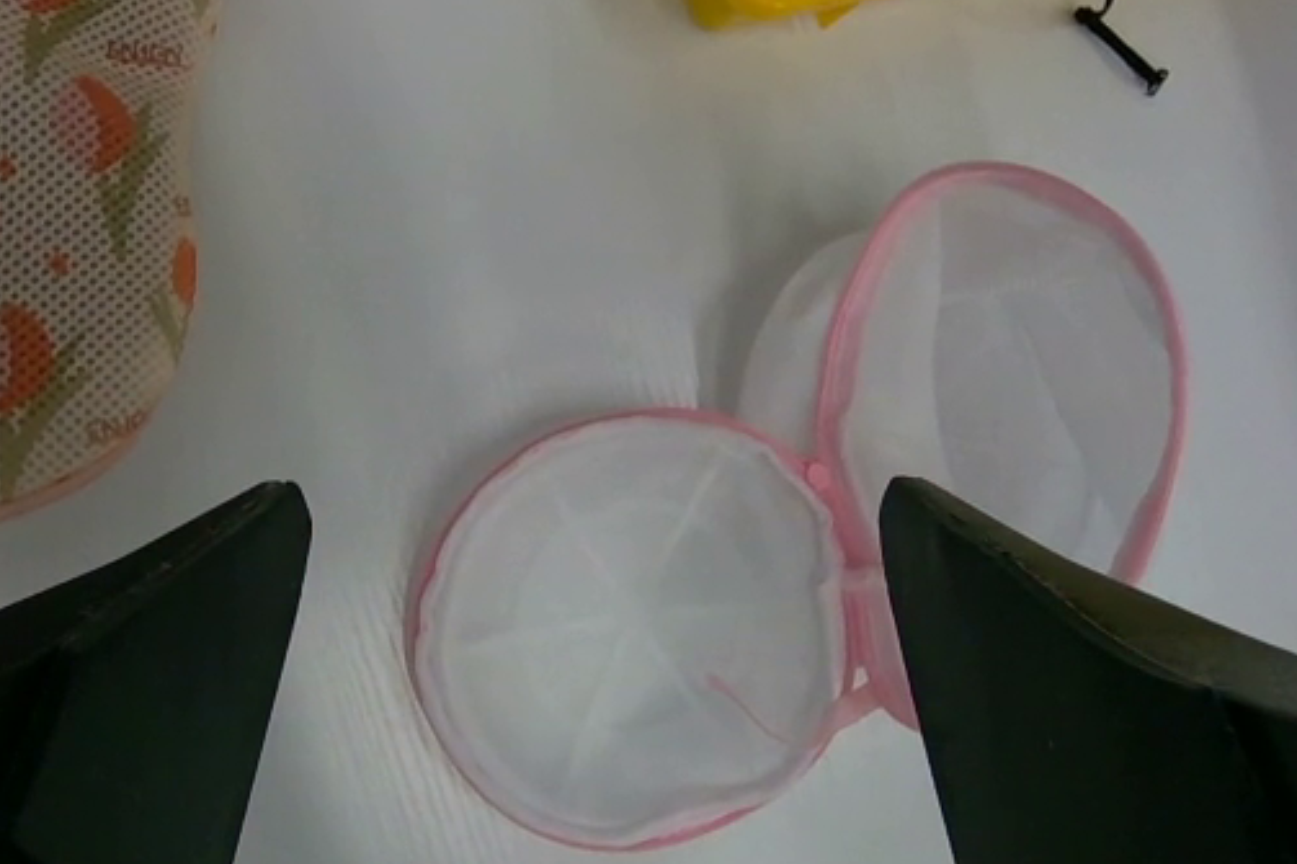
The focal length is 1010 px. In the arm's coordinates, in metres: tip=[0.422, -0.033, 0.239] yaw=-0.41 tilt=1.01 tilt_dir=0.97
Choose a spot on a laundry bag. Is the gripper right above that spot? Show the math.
Laundry bag: at (653, 622)
Where the gripper would land: (422, 501)
Gap right in the image: about 0.088 m
Gap up in the image: about -0.046 m
Image right, in the arm's axes = (cos(yaw), sin(yaw)) = (cos(-0.41), sin(-0.41)) = (0.917, -0.399)
Image up, in the arm's axes = (-sin(yaw), cos(yaw)) = (0.399, 0.917)
Move = gap right * image right + gap up * image up = 0.088 * (0.917, -0.399) + (-0.046) * (0.399, 0.917) = (0.062, -0.077) m
New position = tip + move = (0.422, -0.033) + (0.062, -0.077) = (0.484, -0.110) m
Distance to move = sqrt(0.062^2 + (-0.077)^2) = 0.099 m
Lined up (within 0.02 m)? 0.099 >= 0.02, so no
